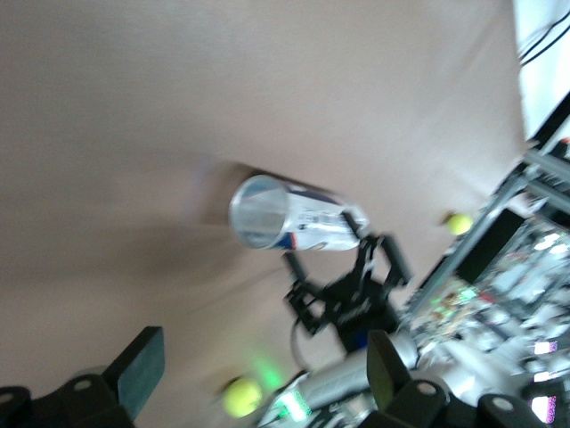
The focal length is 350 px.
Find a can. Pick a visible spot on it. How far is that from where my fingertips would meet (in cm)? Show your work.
Where the fingertips would meet: at (266, 348), depth ≈ 16.4 cm
Can: at (276, 213), depth ≈ 35.5 cm
Ahead = object depth − fingertip depth = 35.5 − 16.4 = 19.1 cm
Right of the fingertips ≈ -0.1 cm
Down from the fingertips ≈ -6.7 cm
Distance = √(ahead² + right² + down²) = √(19.1² + (-0.1)² + (-6.7)²) = 20.2 cm
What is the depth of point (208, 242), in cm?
38.7
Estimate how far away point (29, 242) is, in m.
0.25
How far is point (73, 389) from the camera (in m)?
0.10
